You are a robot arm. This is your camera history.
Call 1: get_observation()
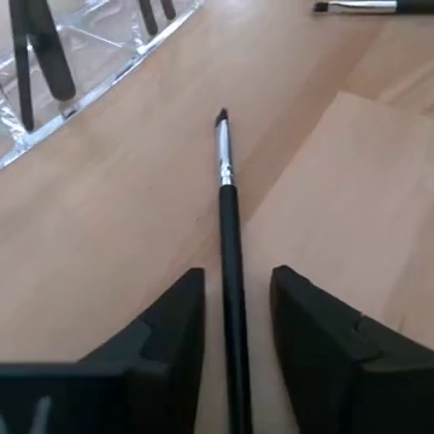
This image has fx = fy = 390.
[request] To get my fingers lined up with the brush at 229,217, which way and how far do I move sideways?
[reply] left by 0.002 metres
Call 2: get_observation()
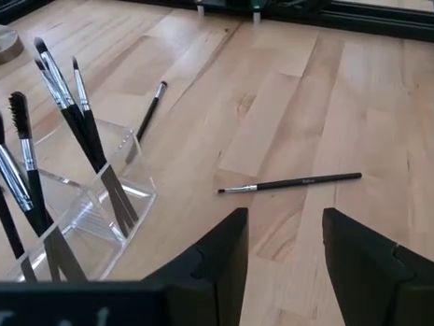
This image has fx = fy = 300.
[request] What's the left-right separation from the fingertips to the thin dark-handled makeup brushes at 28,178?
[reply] left by 0.162 metres
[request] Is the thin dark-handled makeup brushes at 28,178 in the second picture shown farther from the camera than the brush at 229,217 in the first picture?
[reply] yes
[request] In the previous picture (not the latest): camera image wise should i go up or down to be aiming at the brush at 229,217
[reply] up
